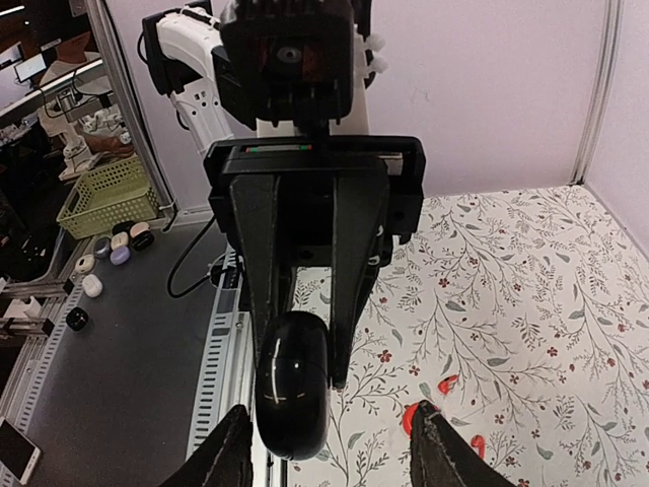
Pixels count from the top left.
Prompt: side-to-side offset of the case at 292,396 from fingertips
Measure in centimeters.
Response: 1.0 centimeters left, approximately.

